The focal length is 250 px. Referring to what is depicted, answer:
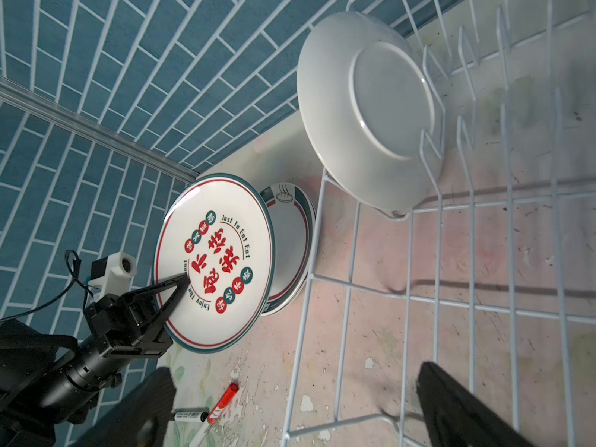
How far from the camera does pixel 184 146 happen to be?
0.696m

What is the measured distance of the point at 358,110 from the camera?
8.28 inches

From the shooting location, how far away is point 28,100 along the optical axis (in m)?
0.555

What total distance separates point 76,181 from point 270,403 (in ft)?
2.156

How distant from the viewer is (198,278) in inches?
12.22

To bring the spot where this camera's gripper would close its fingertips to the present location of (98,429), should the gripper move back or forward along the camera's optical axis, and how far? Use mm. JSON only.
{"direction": "back", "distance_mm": 30}

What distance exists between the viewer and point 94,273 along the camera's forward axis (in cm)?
32.2

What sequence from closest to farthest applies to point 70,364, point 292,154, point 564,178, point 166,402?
point 166,402 → point 564,178 → point 70,364 → point 292,154

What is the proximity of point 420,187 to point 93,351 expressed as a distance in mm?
380

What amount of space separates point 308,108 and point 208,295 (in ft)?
0.733

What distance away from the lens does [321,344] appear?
1.034ft

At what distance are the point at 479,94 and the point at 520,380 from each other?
0.842 ft

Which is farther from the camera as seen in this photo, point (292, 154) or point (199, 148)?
point (199, 148)

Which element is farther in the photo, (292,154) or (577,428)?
(292,154)

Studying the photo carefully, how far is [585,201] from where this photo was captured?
0.198 m

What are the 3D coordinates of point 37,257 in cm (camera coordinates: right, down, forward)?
(-56.6, 7.0, 52.9)

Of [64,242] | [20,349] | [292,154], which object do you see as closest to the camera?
[20,349]

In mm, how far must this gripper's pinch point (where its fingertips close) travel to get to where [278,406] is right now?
300

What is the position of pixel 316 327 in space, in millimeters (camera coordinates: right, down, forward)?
(24, 129, 328)

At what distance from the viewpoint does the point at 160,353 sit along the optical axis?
1.040ft

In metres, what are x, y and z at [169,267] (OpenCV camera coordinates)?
(-0.171, 0.056, 0.329)

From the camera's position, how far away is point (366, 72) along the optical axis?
221 millimetres

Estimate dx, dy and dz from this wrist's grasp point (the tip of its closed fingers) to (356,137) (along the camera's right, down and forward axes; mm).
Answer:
(51, -120, 119)

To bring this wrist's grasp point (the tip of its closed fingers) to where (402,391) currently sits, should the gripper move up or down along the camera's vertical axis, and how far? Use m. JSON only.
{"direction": "down", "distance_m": 0.099}

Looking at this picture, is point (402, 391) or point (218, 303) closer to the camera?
point (402, 391)

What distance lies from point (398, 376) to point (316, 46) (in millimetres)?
294

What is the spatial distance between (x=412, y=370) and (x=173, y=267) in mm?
301
